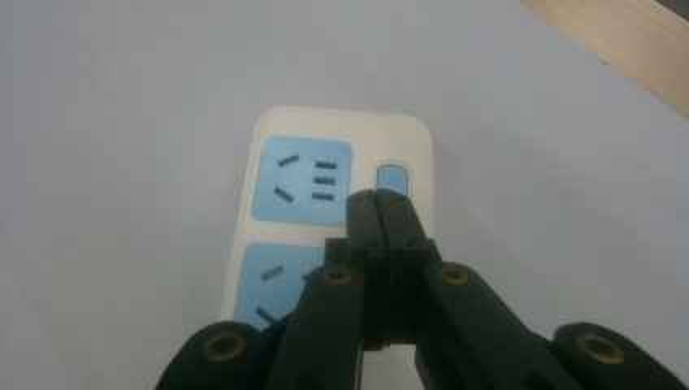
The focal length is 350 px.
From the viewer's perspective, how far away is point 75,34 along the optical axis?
18.8 centimetres

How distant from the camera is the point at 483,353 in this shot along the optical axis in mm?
51

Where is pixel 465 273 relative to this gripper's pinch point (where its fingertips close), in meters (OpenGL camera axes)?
(0.016, -0.010, 0.040)

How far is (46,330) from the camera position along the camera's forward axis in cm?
14.0

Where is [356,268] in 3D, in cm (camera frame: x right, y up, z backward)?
(0.3, -1.6, -7.5)

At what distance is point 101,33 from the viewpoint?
0.621ft

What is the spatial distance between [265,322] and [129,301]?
0.226 feet

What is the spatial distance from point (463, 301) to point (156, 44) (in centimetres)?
20.1

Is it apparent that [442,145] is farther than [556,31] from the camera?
No

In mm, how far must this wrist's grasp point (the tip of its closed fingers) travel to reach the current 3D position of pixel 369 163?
33

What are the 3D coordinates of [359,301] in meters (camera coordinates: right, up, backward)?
(0.003, -0.020, -0.065)

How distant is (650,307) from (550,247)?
0.047 meters

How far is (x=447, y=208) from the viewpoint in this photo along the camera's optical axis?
0.164m

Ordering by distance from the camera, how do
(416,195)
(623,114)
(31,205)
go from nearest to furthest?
(416,195)
(31,205)
(623,114)

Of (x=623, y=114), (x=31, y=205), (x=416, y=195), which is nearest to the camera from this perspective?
(x=416, y=195)

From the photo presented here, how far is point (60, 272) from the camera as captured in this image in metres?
0.148

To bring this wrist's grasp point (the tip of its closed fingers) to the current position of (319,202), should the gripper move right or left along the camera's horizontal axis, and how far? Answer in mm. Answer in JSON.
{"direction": "left", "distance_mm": 18}

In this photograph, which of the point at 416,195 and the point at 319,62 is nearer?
the point at 416,195

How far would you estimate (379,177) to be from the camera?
13.7 centimetres

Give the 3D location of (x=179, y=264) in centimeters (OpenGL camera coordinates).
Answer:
(-7.0, -3.0, -15.1)

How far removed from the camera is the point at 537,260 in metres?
0.157

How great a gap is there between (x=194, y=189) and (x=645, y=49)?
275 mm

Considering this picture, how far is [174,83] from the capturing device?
0.595ft

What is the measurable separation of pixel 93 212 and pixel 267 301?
3.88 inches

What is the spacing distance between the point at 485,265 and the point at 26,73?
9.59 inches

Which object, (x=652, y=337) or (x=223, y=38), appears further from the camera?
(x=223, y=38)

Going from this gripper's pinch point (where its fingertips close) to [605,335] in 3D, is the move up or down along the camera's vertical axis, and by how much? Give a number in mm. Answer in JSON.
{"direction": "down", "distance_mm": 16}
